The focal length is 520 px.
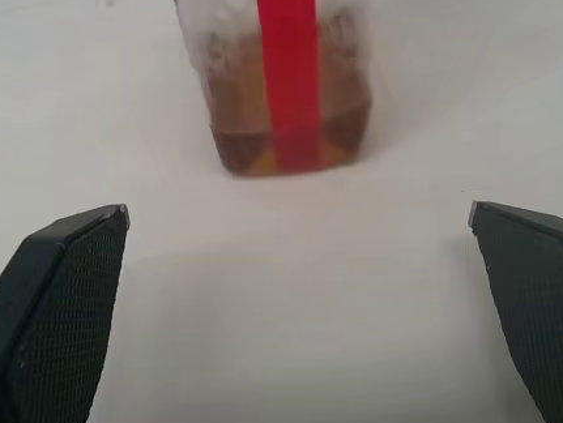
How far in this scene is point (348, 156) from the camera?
0.15 meters

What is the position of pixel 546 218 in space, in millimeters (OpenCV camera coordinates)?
(44, 1, 88)

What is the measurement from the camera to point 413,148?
0.14 meters

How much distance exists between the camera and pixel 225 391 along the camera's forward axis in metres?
0.10

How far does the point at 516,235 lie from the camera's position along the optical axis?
0.09m

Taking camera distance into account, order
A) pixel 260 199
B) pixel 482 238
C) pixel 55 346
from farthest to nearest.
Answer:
pixel 260 199, pixel 482 238, pixel 55 346

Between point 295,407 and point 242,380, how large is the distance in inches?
0.46

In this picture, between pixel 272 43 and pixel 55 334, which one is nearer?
pixel 55 334

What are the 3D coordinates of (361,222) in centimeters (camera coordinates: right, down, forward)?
(2.0, 0.3, 13.0)

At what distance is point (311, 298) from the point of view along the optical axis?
0.12 m

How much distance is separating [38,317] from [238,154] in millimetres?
87

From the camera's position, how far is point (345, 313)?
113 mm

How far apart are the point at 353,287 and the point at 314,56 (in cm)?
5.6

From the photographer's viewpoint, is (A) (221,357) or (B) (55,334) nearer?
(B) (55,334)

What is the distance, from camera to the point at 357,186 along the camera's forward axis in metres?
0.14

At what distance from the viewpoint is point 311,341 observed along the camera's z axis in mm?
110

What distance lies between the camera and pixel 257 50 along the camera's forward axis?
12.1 cm

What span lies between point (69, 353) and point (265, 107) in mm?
80

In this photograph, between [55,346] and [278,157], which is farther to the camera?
[278,157]

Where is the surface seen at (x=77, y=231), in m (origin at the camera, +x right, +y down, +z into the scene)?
(-0.032, 0.003, 0.079)

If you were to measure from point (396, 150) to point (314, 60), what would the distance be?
3.8 cm

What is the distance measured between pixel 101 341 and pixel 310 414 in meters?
0.04

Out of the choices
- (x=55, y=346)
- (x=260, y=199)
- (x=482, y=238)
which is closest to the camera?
(x=55, y=346)
